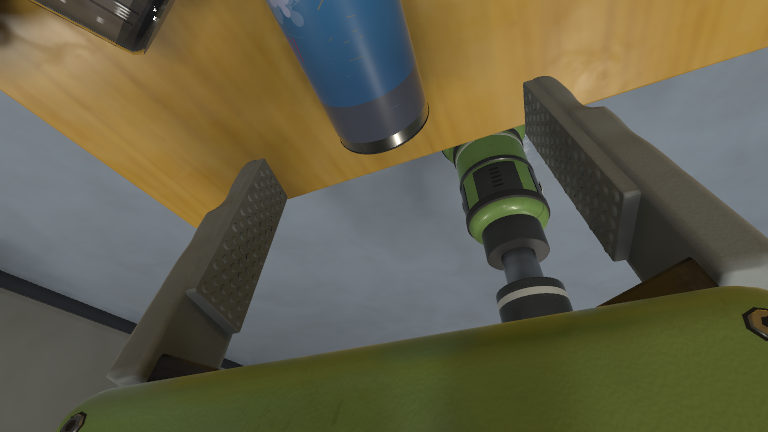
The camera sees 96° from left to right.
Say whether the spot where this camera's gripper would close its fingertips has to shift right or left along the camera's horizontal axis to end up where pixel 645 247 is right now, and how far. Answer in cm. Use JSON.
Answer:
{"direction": "right", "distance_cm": 5.4}

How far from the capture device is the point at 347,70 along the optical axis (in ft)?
0.625

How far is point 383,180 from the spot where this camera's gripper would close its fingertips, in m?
1.277

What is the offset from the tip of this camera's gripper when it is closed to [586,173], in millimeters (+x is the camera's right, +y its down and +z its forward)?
(48, 18, -55)

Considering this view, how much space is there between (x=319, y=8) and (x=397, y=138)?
0.292 feet

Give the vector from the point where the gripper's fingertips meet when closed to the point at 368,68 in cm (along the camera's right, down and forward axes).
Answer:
(-1.2, -5.2, 4.8)

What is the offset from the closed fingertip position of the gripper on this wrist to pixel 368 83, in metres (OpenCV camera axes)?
(-0.012, -0.046, 0.054)

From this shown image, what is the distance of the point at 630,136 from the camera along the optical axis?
0.086 metres

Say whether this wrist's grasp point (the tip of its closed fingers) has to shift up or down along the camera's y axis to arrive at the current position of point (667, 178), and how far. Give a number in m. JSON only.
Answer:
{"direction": "down", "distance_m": 0.021}

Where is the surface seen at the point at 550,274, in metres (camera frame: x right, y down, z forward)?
(0.971, 0.341, 2.040)

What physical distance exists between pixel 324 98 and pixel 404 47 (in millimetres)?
56

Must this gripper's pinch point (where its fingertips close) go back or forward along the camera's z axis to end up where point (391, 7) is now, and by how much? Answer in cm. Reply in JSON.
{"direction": "forward", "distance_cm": 3.9}

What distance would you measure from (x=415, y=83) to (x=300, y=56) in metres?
0.071

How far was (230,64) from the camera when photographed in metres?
0.257

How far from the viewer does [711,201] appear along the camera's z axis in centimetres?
6.5

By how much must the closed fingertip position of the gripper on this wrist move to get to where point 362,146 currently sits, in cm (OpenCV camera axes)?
(-1.8, -1.8, 9.2)

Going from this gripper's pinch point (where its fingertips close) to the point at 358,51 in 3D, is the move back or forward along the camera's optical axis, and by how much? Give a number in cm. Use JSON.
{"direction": "forward", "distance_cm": 4.0}

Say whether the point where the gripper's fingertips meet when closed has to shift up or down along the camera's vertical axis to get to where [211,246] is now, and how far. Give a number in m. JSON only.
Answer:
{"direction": "down", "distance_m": 0.038}

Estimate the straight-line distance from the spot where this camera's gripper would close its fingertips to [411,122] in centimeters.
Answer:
9.2

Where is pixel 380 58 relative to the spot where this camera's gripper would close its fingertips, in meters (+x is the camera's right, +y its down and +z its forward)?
(-0.005, -0.057, 0.047)
